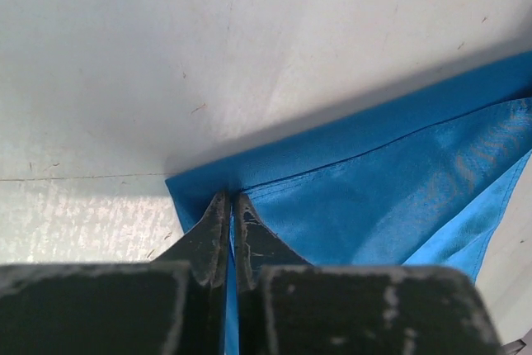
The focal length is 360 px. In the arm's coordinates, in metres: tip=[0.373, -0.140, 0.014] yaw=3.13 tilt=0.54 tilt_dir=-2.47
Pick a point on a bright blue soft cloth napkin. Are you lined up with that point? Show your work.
Bright blue soft cloth napkin: at (397, 182)
Where the gripper would land: (229, 194)
Error right in the image ≈ 0.093 m
Error up in the image ≈ -0.016 m, after correcting for the viewing angle (in raw pixels, the point is above the landing spot)
Image right, in the arm's axes = (cos(yaw), sin(yaw)) = (cos(3.13), sin(3.13)) = (-1.000, 0.012)
Image up, in the arm's axes = (-sin(yaw), cos(yaw)) = (-0.012, -1.000)
Move = error right * image right + error up * image up = 0.093 * (-1.000, 0.012) + (-0.016) * (-0.012, -1.000) = (-0.093, 0.017) m
Goal = tip + move = (0.373, -0.140) + (-0.093, 0.017) = (0.280, -0.123) m
Length of the move = sqrt((-0.093)^2 + 0.017^2) = 0.095 m
Lined up (within 0.02 m)? 0.095 >= 0.02, so no
